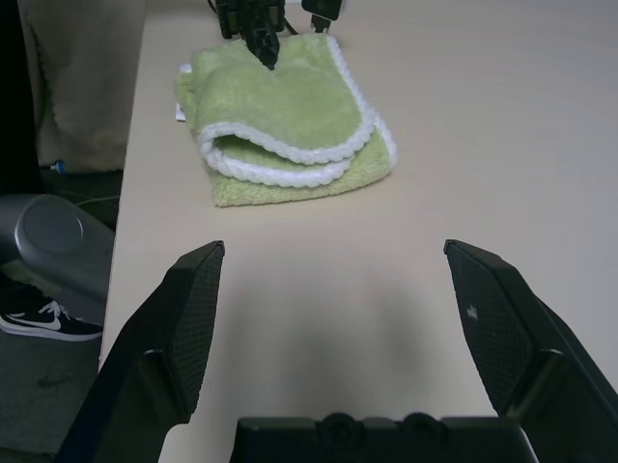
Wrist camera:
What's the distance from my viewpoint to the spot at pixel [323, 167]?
I'd say 242 mm.
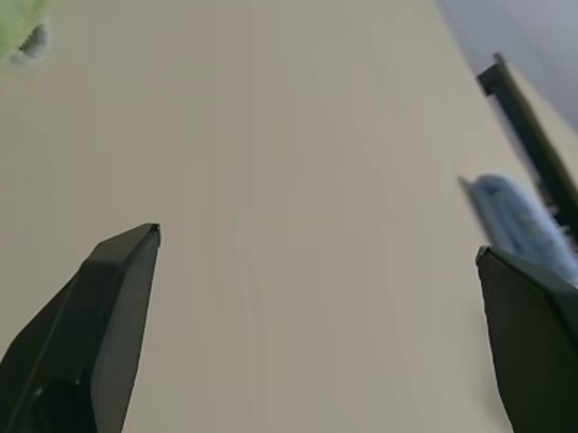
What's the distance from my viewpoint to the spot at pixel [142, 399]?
I'd say 192 mm.
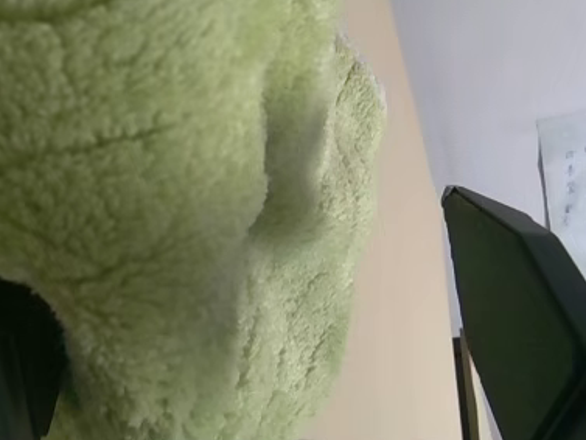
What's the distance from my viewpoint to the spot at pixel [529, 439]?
I'd say 97 mm.
